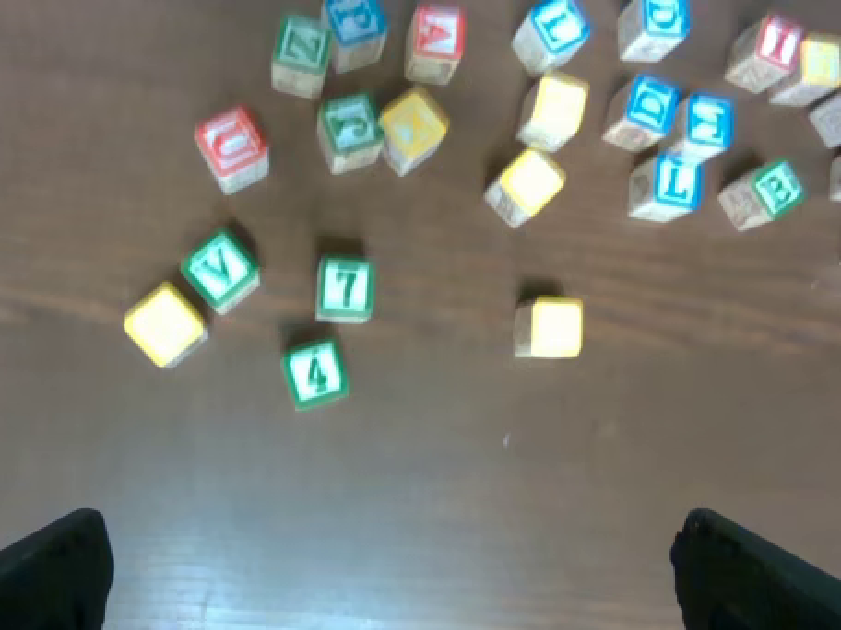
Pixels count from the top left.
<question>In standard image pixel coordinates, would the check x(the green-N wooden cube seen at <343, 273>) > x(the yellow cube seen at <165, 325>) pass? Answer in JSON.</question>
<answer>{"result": "yes"}</answer>
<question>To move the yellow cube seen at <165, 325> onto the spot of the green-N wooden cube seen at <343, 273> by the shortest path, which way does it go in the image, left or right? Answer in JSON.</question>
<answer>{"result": "right"}</answer>
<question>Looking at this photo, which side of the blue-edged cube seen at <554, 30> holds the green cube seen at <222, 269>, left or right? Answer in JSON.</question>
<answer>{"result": "left"}</answer>
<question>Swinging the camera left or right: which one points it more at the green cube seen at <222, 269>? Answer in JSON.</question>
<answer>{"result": "left"}</answer>
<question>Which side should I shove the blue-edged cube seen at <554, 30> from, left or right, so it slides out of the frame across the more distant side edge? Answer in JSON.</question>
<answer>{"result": "right"}</answer>
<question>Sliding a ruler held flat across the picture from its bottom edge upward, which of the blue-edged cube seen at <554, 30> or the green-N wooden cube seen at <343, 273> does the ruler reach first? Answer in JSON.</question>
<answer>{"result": "the green-N wooden cube"}</answer>
